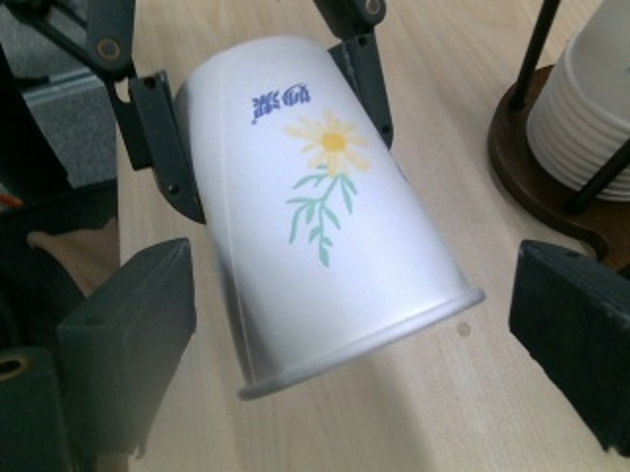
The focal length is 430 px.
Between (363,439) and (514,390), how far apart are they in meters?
0.065

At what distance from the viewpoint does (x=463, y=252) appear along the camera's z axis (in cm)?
20.1

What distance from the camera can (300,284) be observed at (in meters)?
0.086

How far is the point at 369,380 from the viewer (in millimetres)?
179

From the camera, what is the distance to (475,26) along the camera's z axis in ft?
0.878

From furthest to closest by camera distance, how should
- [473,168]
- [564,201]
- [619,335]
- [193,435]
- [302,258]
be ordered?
[473,168]
[564,201]
[193,435]
[302,258]
[619,335]

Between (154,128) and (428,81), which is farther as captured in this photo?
(428,81)

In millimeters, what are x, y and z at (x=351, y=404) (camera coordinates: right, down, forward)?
(15, 69, 176)

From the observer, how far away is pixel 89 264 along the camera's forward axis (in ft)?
1.026

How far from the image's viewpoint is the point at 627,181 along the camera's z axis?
18.0cm

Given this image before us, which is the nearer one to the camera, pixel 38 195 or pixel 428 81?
pixel 428 81

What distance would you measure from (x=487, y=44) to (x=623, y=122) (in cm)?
12.7

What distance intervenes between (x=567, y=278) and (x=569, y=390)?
0.068ft

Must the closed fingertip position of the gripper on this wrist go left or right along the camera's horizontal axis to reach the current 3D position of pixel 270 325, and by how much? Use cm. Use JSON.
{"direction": "left", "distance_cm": 1.8}

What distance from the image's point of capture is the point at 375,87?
0.131 m

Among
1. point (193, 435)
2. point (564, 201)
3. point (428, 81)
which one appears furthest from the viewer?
point (428, 81)

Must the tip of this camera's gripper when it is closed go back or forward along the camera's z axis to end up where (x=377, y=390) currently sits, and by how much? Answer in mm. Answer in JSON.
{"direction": "forward", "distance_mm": 65}

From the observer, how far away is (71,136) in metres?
1.149

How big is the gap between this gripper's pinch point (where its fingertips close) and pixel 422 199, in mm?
116

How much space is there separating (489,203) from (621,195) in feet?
0.180

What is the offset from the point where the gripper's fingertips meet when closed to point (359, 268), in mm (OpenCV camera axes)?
(0, 0, -28)

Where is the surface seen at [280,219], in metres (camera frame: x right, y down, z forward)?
(-0.007, -0.004, 0.091)

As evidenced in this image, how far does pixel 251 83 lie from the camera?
0.106 m

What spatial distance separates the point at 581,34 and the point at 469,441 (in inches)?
6.55

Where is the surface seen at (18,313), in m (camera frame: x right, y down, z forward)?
(-0.195, 0.051, 0.280)

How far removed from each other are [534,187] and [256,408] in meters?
0.160

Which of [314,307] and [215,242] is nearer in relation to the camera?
[314,307]
